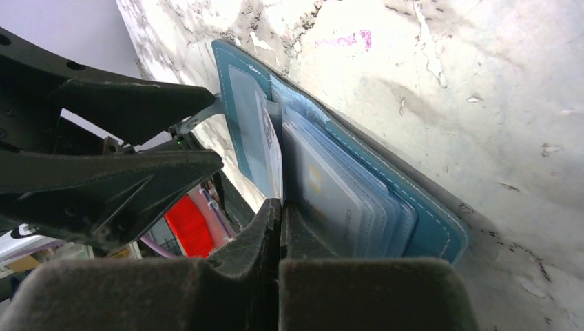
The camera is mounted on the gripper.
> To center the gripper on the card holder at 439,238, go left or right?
right
